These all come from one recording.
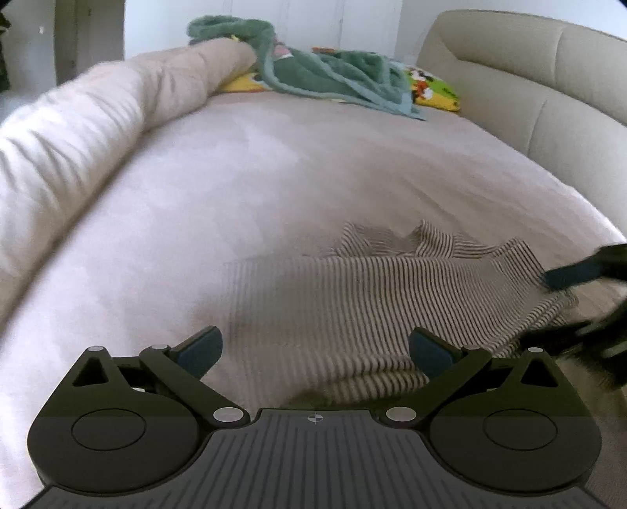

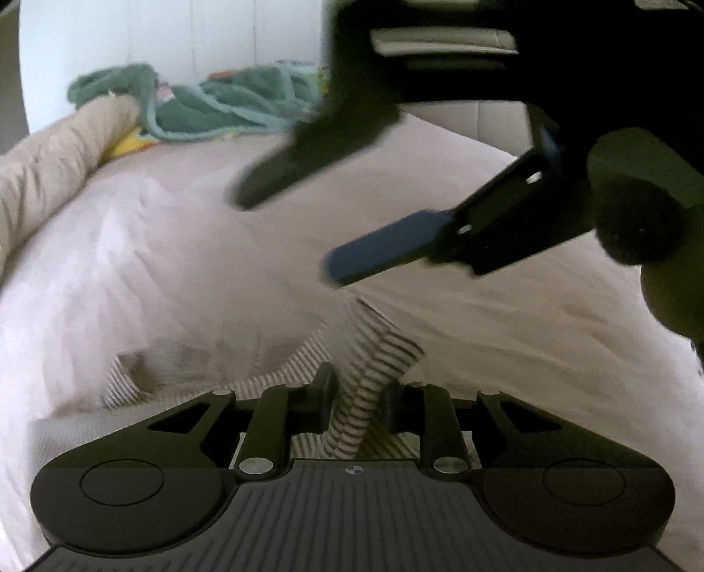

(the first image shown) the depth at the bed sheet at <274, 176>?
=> 35.4cm
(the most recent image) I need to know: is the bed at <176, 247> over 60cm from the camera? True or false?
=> false
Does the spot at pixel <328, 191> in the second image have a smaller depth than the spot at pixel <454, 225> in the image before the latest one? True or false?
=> false
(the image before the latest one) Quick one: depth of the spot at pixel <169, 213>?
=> 27.7cm
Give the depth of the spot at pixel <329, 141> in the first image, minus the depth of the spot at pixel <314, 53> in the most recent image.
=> -106.5cm
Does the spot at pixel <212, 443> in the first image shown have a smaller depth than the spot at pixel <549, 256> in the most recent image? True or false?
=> true
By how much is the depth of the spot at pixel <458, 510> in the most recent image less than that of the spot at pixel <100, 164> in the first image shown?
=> 21.2cm
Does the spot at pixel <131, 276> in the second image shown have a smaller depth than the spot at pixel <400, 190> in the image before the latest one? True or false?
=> true
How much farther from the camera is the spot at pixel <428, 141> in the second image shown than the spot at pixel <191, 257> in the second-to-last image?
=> 42.8cm
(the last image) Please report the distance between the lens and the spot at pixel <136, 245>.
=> 32.6cm
